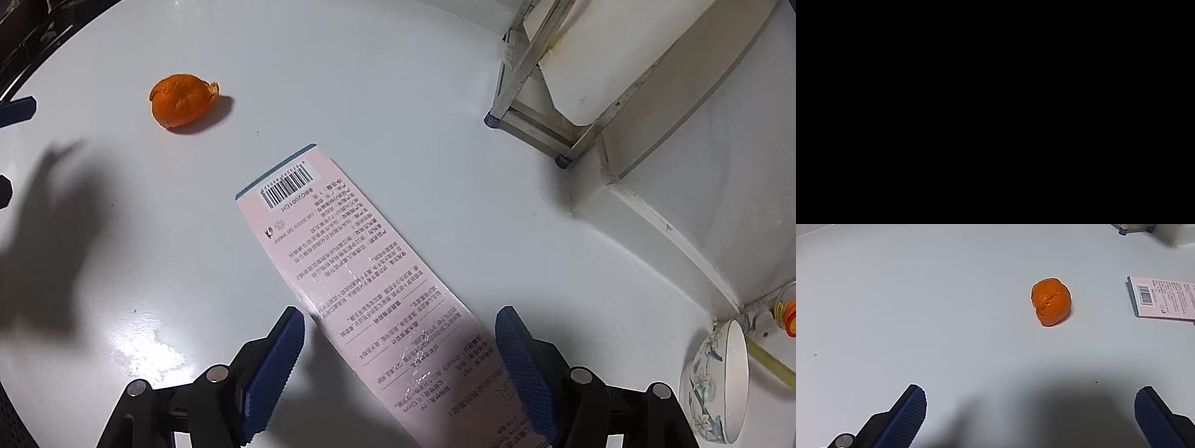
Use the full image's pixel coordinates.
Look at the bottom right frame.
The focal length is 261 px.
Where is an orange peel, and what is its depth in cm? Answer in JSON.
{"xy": [1050, 302], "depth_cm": 20.6}
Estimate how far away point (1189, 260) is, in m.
0.355
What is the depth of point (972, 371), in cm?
18.6
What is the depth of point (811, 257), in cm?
27.0
